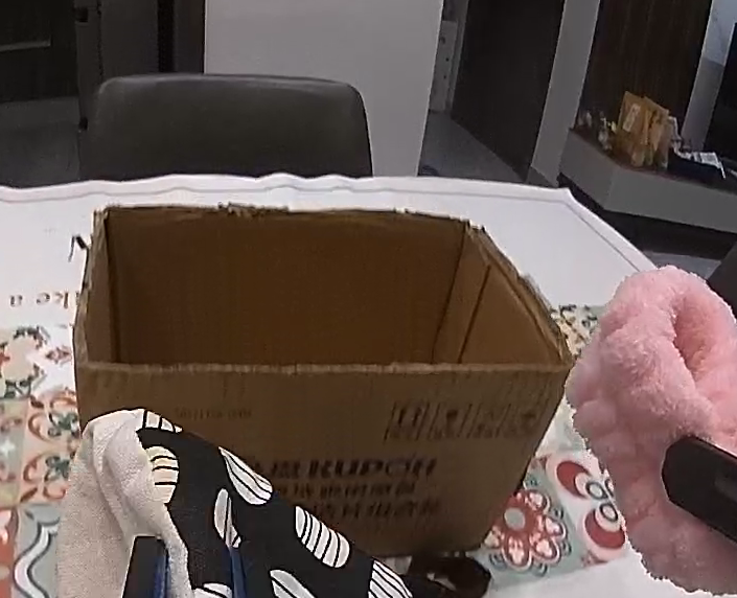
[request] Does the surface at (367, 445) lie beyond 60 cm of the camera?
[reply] no
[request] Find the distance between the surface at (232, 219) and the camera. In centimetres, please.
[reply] around 37.3 cm
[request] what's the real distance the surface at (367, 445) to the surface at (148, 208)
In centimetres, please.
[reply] around 18.7 cm
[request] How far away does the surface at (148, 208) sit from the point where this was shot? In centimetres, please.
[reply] around 35.9 cm
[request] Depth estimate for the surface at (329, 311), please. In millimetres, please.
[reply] around 426 mm
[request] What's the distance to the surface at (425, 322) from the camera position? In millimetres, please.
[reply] around 452 mm
